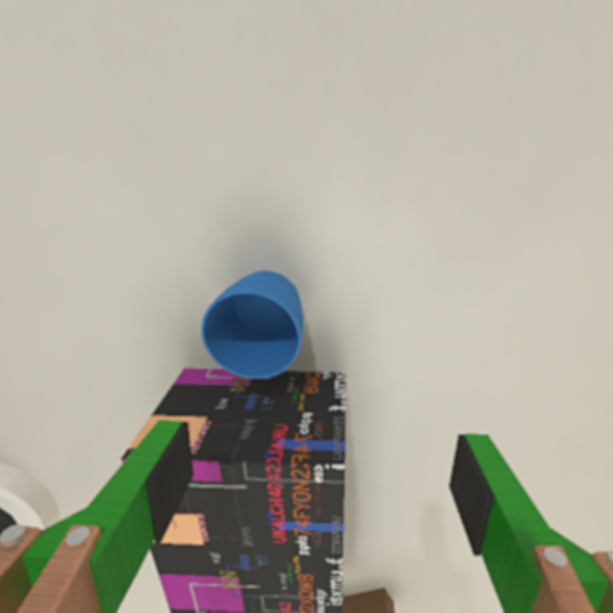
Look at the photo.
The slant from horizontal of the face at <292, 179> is 0°.
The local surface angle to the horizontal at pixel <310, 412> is 90°.
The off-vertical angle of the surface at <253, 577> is 90°.
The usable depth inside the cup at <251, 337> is 0.038 m.
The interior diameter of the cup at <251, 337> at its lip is 0.047 m.
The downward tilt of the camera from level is 64°.
